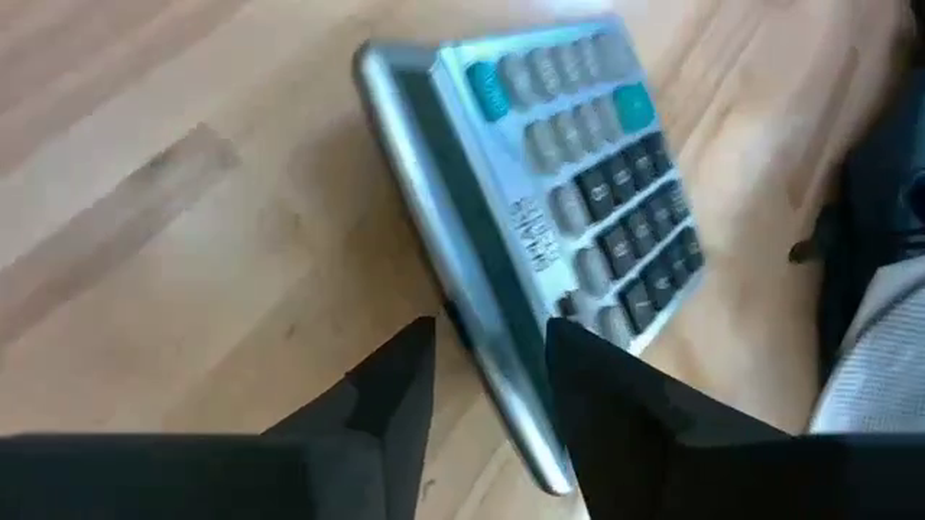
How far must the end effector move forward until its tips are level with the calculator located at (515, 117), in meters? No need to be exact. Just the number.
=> 0.02
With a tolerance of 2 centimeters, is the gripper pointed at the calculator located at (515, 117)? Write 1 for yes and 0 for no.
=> 0
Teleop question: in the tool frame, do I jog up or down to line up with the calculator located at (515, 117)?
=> up
